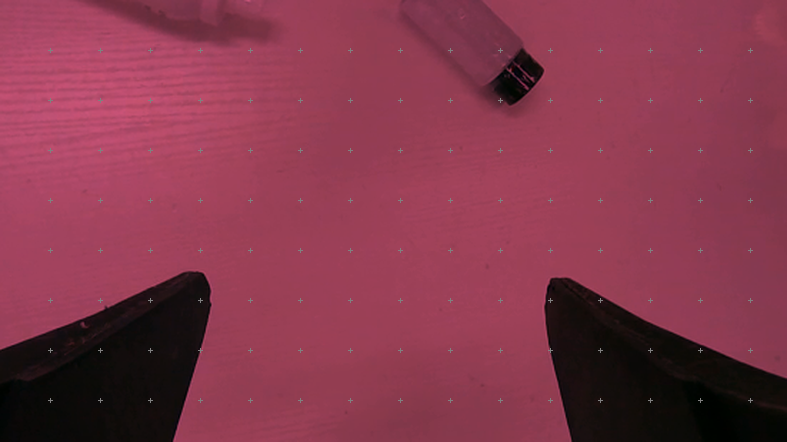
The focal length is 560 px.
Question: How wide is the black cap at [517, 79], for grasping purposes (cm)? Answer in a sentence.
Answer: The width of the black cap at [517, 79] is 2.0 centimetres.

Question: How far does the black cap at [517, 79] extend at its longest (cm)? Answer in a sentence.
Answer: The estimated length of the black cap at [517, 79] is 2.8 centimetres.

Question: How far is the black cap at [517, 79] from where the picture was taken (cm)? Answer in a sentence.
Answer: The distance from the camera to the black cap at [517, 79] is 32.2 centimetres.

